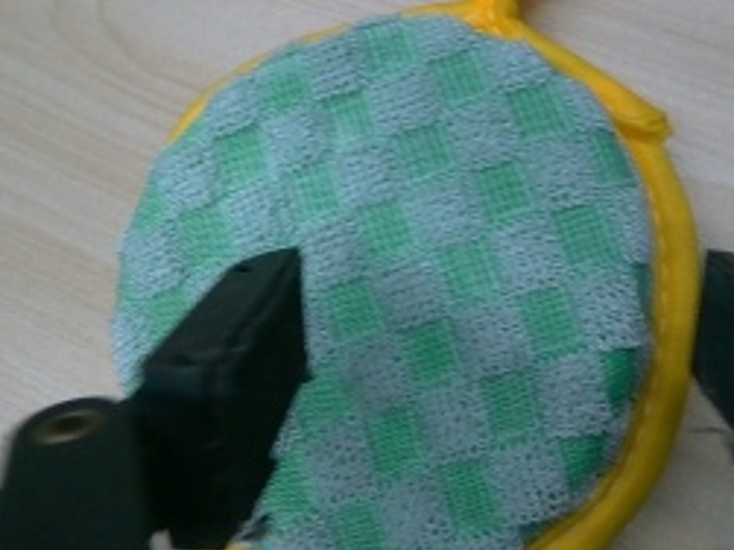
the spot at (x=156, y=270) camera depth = 0.14 meters
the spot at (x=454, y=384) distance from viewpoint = 0.11 meters
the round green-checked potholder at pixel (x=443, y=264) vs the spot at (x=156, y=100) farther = the spot at (x=156, y=100)
